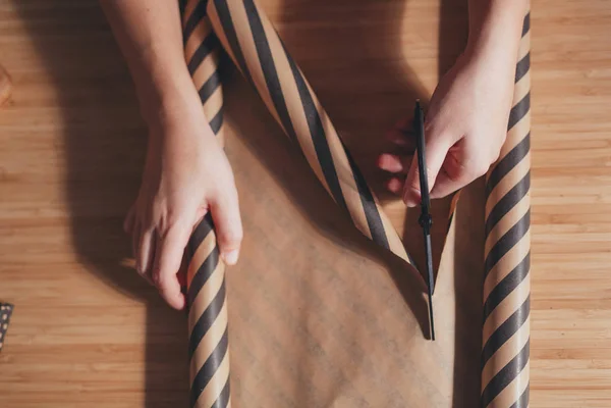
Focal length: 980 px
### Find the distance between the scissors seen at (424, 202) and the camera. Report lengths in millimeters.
about 821 mm

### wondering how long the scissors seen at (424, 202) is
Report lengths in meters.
about 0.200 m

